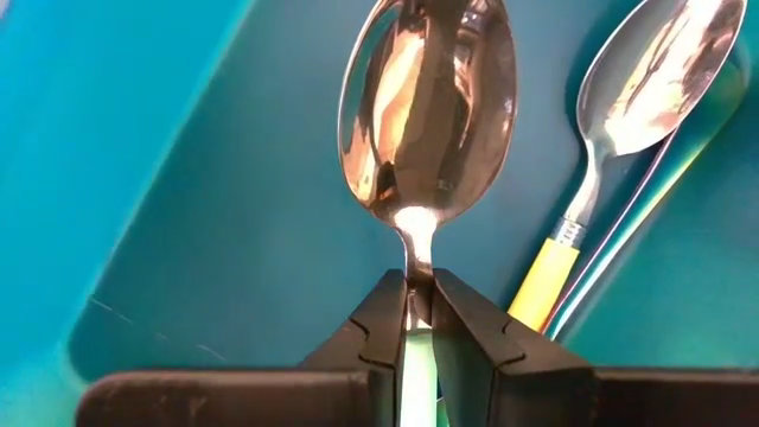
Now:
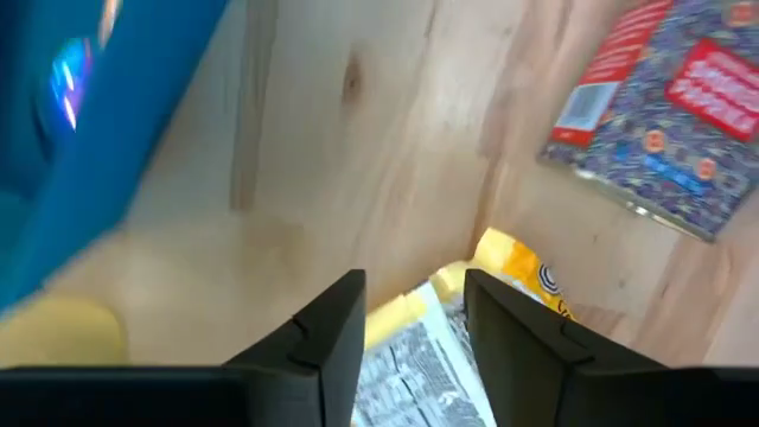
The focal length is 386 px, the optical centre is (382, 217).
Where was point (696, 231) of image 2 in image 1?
out of view
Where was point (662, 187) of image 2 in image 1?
out of view
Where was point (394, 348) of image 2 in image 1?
out of view
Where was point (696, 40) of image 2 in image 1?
out of view
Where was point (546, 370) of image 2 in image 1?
on the gripper
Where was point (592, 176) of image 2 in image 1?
out of view
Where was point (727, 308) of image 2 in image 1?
out of view
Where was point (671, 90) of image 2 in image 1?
out of view
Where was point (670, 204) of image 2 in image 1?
out of view
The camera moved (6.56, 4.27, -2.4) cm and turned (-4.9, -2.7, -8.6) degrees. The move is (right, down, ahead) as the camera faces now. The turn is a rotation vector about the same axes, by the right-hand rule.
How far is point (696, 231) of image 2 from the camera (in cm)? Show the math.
Match in image 1: out of view, so can't triangulate
Depth ≈ 13.8 cm
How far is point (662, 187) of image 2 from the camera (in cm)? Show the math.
Match in image 1: out of view, so can't triangulate
Depth ≈ 13.3 cm
